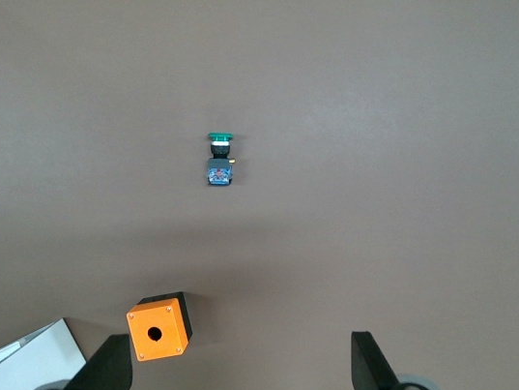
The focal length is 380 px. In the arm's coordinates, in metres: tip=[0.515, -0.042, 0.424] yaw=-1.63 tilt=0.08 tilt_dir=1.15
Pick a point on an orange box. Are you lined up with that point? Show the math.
Orange box: at (158, 327)
Going straight down, the gripper lands at: (276, 216)
Offset right in the image ≈ -0.176 m
Offset up in the image ≈ -0.158 m
Image right, in the arm's axes = (cos(yaw), sin(yaw)) = (cos(-1.63), sin(-1.63)) = (-0.059, -0.998)
Image up, in the arm's axes = (-sin(yaw), cos(yaw)) = (0.998, -0.059)
Move = offset right × image right + offset up × image up = -0.176 × (-0.059, -0.998) + (-0.158) × (0.998, -0.059) = (-0.147, 0.185) m
Goal = tip + move = (0.515, -0.042) + (-0.147, 0.185) = (0.368, 0.143) m
Length of the move = √((-0.147)² + 0.185²) = 0.236 m
Lined up (within 0.02 m)? 0.236 ≥ 0.02, so no
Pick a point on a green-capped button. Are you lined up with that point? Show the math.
Green-capped button: at (220, 156)
Going straight down, the gripper lands at: (276, 216)
Offset right in the image ≈ -0.083 m
Offset up in the image ≈ 0.095 m
Image right, in the arm's axes = (cos(yaw), sin(yaw)) = (cos(-1.63), sin(-1.63)) = (-0.059, -0.998)
Image up, in the arm's axes = (-sin(yaw), cos(yaw)) = (0.998, -0.059)
Move = offset right × image right + offset up × image up = -0.083 × (-0.059, -0.998) + 0.095 × (0.998, -0.059) = (0.100, 0.077) m
Goal = tip + move = (0.515, -0.042) + (0.100, 0.077) = (0.615, 0.035) m
Length of the move = √(0.100² + 0.077²) = 0.126 m
Lined up (within 0.02 m)? 0.126 ≥ 0.02, so no
